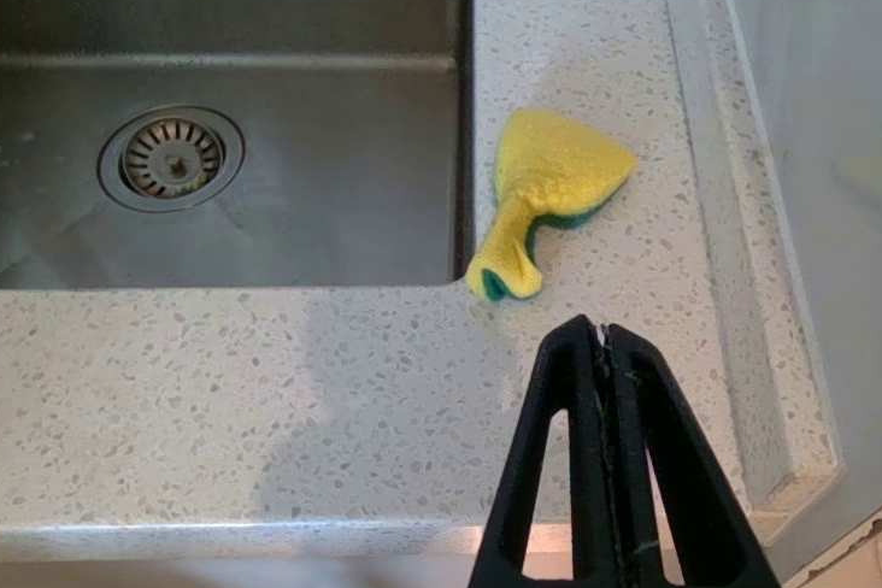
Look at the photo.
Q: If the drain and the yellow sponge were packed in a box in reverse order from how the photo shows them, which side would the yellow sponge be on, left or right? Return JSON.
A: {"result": "left"}
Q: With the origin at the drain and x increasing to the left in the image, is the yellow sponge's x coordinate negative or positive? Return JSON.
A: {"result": "negative"}
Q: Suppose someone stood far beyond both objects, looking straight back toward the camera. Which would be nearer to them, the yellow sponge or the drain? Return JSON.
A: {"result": "the drain"}
